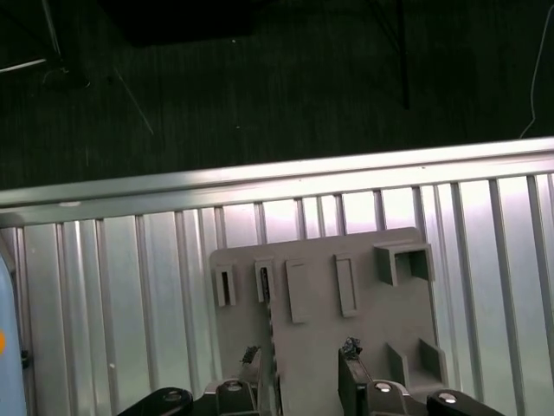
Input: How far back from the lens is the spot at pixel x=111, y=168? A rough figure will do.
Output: approx. 45 in
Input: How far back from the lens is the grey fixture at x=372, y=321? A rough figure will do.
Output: approx. 13 in
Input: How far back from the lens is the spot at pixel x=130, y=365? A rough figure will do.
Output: approx. 13 in
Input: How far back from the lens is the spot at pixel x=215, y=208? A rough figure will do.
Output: approx. 14 in
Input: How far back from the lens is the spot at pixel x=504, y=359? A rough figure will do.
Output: approx. 13 in
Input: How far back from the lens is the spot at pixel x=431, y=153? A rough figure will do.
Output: approx. 14 in
